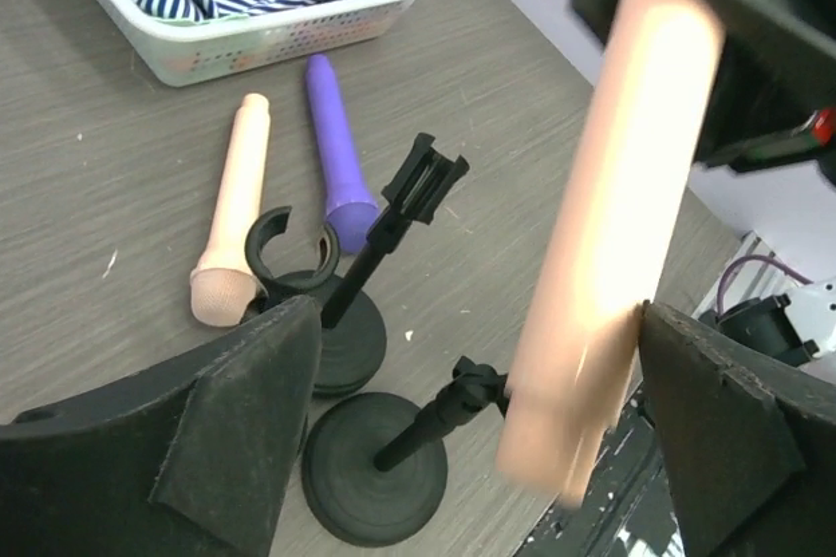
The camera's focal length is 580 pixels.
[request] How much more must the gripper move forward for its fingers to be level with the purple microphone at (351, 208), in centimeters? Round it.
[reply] 27 cm
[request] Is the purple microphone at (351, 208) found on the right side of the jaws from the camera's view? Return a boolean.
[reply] False
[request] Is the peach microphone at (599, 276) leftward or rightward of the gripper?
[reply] Right
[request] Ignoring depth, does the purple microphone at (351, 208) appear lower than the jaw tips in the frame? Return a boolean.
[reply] False
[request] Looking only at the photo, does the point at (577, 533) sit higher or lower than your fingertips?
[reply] Lower
